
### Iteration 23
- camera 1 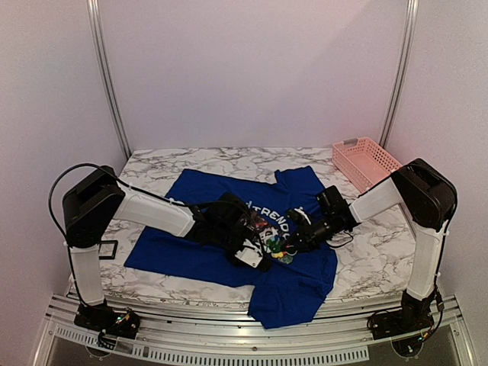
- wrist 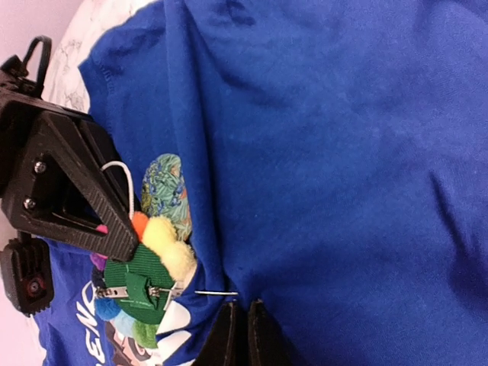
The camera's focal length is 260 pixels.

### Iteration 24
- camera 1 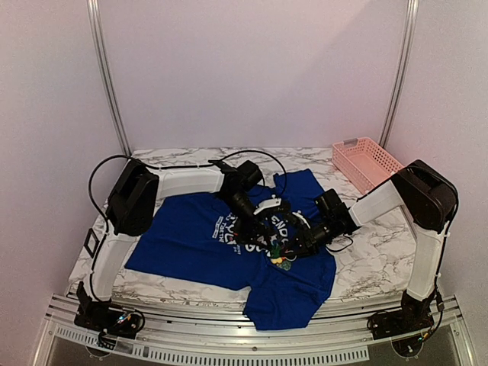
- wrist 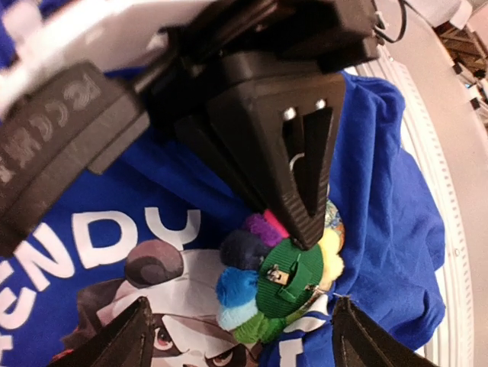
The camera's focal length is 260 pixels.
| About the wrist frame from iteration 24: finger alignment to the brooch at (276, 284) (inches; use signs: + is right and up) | (0.6, 0.1) |
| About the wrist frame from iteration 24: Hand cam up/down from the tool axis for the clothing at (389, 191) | up |
